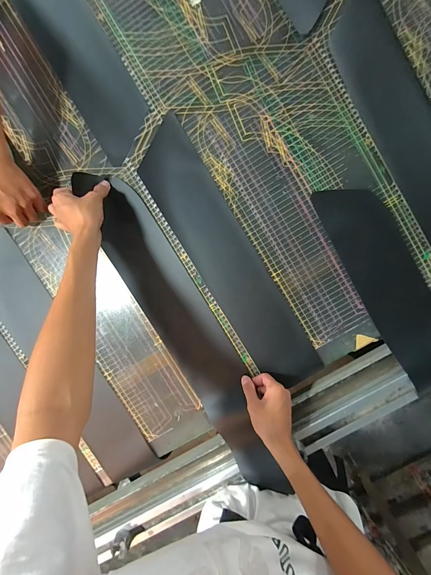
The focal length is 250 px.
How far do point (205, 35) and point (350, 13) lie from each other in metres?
0.244

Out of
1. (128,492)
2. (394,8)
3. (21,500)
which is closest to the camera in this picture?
(21,500)

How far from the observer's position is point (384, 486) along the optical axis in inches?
48.08

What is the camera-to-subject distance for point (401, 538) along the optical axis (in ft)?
3.212

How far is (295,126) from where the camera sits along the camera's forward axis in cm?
45.1

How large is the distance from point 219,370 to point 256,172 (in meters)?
0.384

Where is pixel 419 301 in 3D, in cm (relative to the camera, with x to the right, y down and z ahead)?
(38.8, 2.6, 47.5)

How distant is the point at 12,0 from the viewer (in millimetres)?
462

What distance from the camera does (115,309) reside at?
1.630 ft

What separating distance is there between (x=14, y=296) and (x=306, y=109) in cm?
65.6

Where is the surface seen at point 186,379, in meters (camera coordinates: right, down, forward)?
(-0.058, 0.185, 0.500)

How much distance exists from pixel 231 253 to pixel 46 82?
471 millimetres

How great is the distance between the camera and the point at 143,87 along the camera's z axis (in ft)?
1.503

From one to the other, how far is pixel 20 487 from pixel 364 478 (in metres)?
1.589

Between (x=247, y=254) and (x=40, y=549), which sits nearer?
(x=40, y=549)

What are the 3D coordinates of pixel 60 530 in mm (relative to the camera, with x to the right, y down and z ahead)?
(-125, 196, 202)

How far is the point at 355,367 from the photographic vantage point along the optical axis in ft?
1.613

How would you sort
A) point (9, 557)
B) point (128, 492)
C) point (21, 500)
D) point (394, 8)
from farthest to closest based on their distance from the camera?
point (128, 492) > point (394, 8) > point (21, 500) > point (9, 557)

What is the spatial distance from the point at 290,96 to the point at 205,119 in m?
0.157

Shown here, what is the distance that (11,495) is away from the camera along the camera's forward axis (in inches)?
7.91

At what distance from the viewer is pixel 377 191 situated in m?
0.453

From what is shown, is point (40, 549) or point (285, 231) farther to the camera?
point (285, 231)

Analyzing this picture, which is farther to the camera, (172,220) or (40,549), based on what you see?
(172,220)
